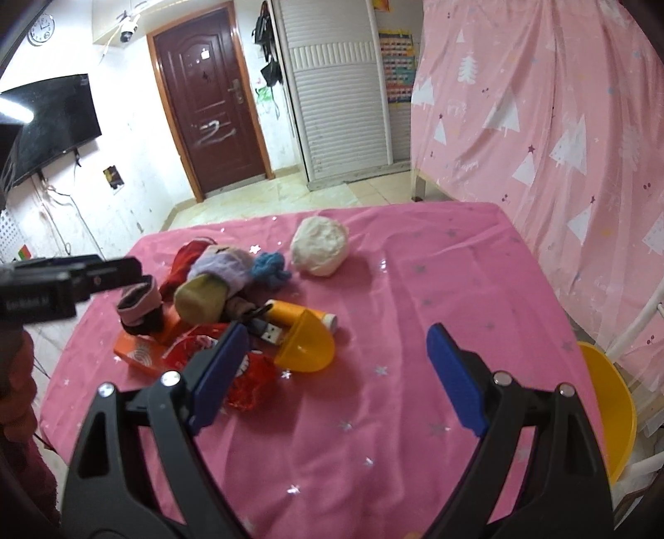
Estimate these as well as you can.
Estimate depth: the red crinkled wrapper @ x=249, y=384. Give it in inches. roughly 5.2in
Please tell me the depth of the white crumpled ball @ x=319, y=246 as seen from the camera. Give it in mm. roughly 217mm
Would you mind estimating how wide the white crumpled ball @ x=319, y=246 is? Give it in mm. roughly 51mm
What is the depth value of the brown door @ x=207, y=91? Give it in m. roughly 1.847m
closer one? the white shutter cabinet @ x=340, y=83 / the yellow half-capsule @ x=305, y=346 the yellow half-capsule
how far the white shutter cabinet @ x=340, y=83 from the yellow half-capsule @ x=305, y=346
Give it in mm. roughly 2045mm
